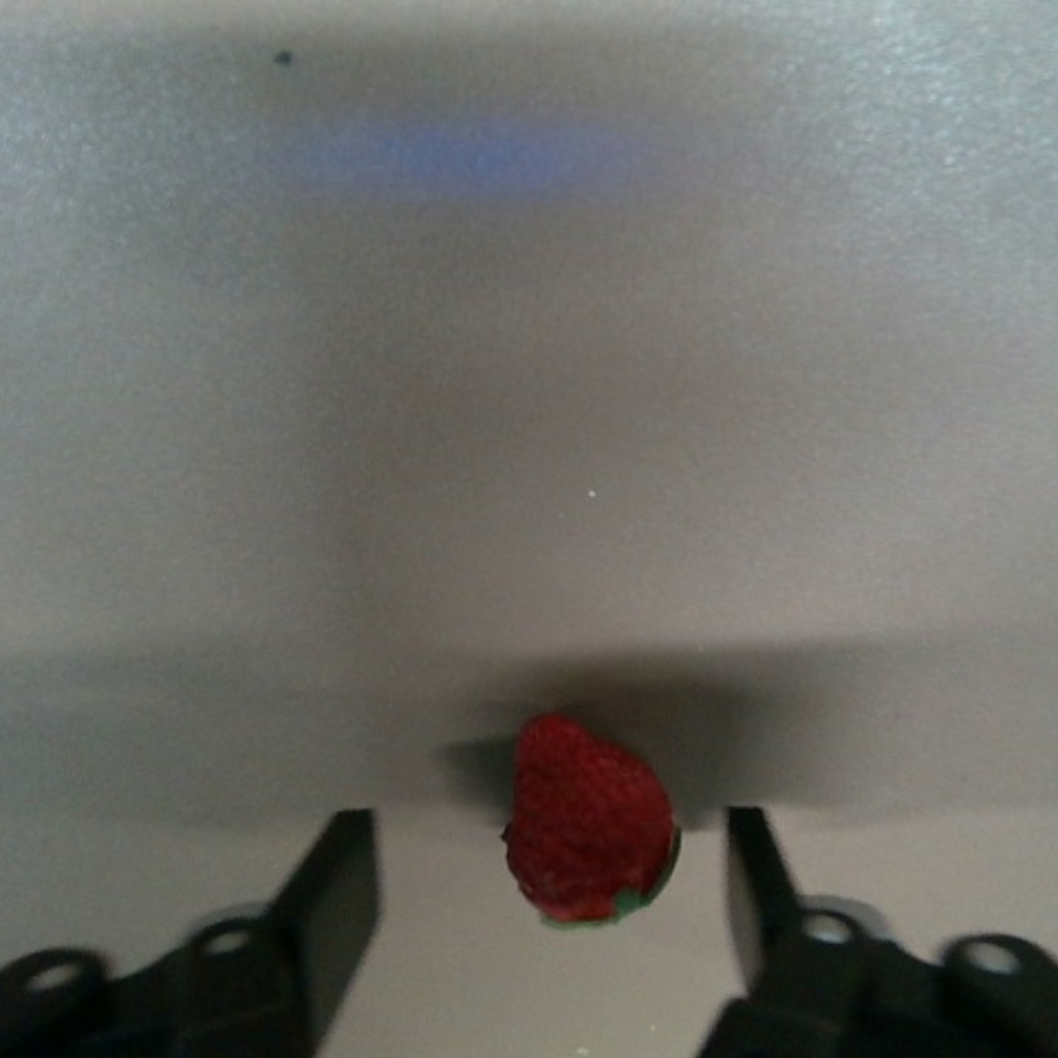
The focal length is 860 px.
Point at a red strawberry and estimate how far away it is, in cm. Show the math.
Position in the image: (594, 836)
Endpoints: (581, 920), (604, 741)
Span in pixels = sqrt((604 - 581)**2 + (920 - 741)**2) = 180 px
Physical span ~ 3.0 cm
Distance = focal length * physical span / span in pixels = 860 * 3.0 / 180 = 14.3 cm
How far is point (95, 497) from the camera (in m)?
0.14
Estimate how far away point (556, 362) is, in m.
0.13
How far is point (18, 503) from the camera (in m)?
0.14
